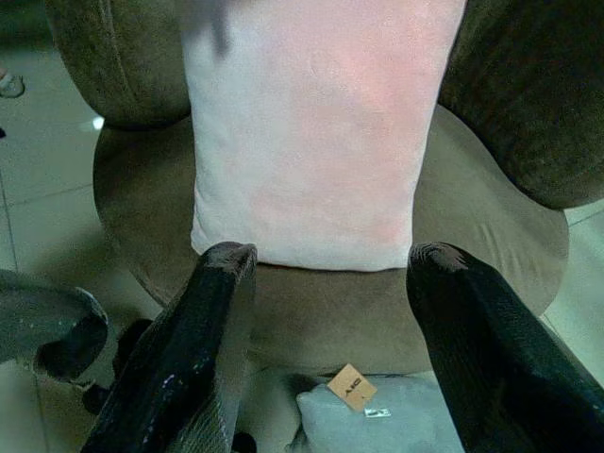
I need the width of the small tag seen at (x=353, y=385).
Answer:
4.4 cm
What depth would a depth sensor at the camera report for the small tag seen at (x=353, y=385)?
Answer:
44.6 cm
